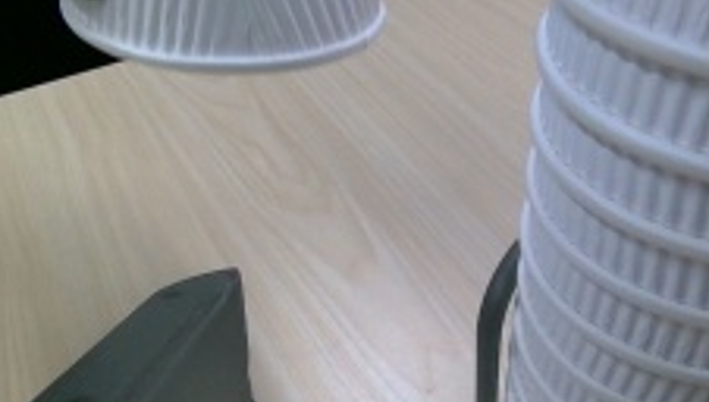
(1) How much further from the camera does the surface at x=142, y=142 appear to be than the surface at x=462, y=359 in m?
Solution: 0.159 m
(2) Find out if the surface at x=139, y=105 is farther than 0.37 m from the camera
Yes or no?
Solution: yes
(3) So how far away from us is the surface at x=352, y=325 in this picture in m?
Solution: 0.325 m
